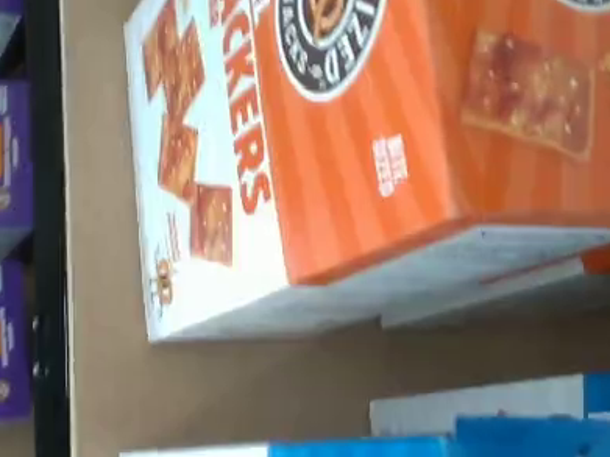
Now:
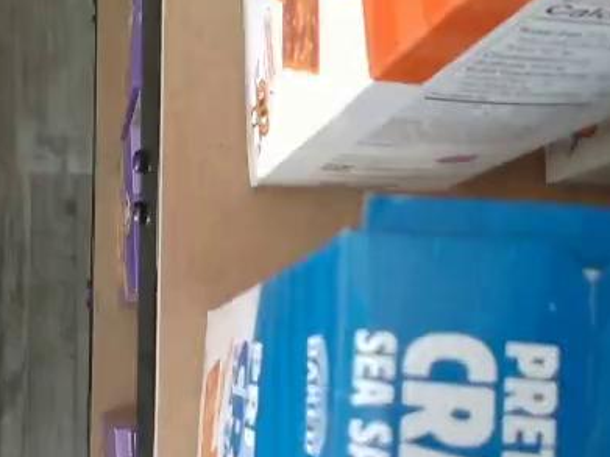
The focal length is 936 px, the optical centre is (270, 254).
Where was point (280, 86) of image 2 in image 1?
[186, 268]
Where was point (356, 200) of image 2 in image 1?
[237, 349]
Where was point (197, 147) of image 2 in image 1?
[103, 312]
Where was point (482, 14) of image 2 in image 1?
[383, 257]
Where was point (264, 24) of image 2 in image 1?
[167, 216]
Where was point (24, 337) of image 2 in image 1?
out of view
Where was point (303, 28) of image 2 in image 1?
[214, 231]
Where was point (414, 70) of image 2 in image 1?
[323, 280]
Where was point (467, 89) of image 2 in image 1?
[354, 287]
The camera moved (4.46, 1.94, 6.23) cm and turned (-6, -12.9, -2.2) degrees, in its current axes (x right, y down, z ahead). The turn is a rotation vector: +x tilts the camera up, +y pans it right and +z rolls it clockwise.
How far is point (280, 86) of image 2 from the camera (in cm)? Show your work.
In image 1: (186, 268)
Lens distortion: small
With the camera's turn undone = (186, 268) rotated by (6, 12.9, 2.2) degrees = (399, 170)
Shift in x = 399 − 280 = 119 px
Pixels from centre = 399 − 270 = 129 px
Depth = (focal length × move right − pixels from centre × move ahead) ÷ shift = (936 × 4.46 − 129 × 6.23) ÷ 119 = (4174.56 − 803.67) ÷ 119 = 3370.89 ÷ 119 = 28.3 cm
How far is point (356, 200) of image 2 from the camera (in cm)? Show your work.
In image 1: (237, 349)
Lens distortion: small
With the camera's turn undone = (237, 349) rotated by (6, 12.9, 2.2) degrees = (448, 254)
Shift in x = 448 − 356 = 92 px
Pixels from centre = 448 − 270 = 178 px
Depth = (focal length × move right − pixels from centre × move ahead) ÷ shift = (936 × 4.46 − 178 × 6.23) ÷ 92 = (4174.56 − 1108.94) ÷ 92 = 3065.62 ÷ 92 = 33.3 cm
